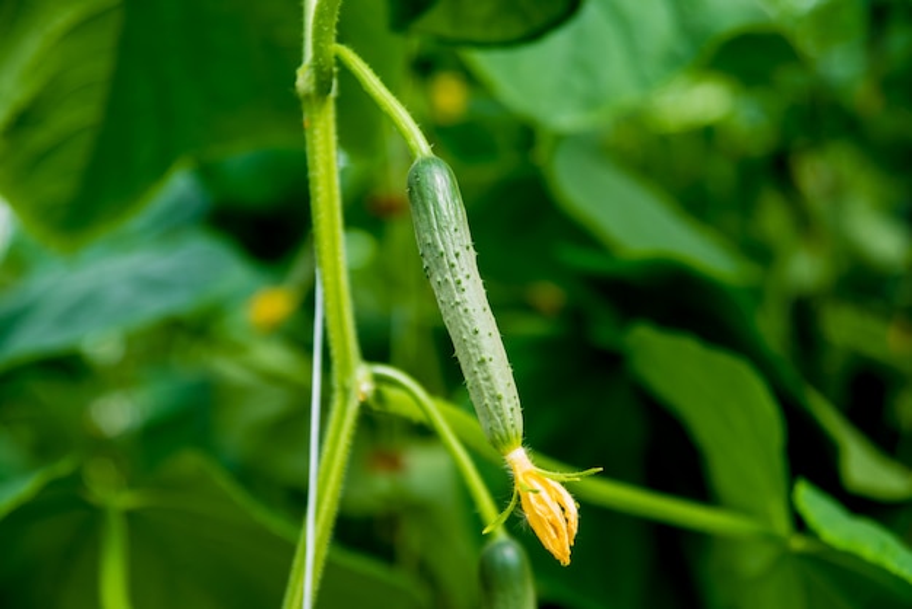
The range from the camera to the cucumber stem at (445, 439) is 0.46 m.
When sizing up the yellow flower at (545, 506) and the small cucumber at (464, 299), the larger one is the small cucumber.
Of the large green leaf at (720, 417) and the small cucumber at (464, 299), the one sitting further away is the large green leaf.
